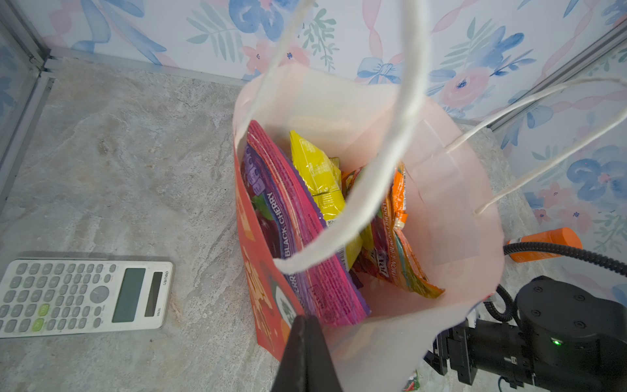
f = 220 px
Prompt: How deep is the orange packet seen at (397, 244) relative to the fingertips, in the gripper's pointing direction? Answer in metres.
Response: 0.091m ahead.

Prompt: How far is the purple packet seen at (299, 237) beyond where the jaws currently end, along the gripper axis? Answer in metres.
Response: Approx. 0.046m.

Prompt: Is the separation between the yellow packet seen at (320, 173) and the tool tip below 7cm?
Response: no

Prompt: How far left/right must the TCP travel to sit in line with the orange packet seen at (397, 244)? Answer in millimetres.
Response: 78mm right to line up with the orange packet seen at (397, 244).

